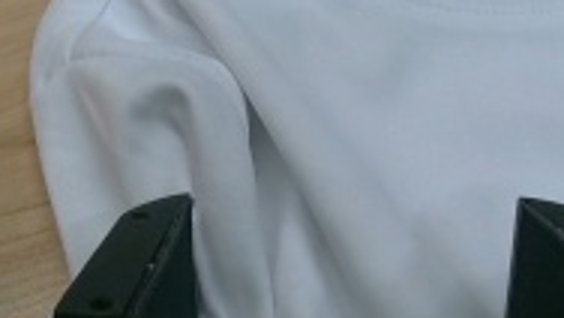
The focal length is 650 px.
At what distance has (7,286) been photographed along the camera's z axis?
0.113 metres

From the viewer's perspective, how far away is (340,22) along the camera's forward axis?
0.143m

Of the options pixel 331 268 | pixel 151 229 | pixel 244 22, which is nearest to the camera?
pixel 151 229

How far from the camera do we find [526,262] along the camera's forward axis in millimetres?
89

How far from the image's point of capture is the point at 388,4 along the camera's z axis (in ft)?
0.487

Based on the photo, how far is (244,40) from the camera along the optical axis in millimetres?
126

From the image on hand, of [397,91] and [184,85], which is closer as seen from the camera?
[184,85]

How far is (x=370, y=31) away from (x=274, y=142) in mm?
44

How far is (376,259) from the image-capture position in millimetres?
115

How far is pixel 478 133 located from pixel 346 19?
0.038 metres

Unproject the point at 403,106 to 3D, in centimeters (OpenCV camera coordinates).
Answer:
(2.5, -1.1, 13.5)

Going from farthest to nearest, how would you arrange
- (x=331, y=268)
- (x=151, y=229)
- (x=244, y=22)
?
(x=244, y=22) → (x=331, y=268) → (x=151, y=229)

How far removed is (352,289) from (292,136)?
1.13 inches

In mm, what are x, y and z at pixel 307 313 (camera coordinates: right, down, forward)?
(4, 23, 96)

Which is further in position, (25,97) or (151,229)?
(25,97)

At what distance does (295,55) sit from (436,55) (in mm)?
34

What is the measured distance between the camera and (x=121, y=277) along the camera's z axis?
7.4 centimetres

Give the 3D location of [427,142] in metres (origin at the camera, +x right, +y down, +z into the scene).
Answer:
(0.029, -0.003, 0.131)

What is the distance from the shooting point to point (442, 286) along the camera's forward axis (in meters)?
0.097

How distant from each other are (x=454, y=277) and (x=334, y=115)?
4.6 cm

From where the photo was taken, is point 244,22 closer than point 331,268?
No

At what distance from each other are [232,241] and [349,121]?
44 millimetres

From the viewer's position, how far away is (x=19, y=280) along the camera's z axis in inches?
4.46
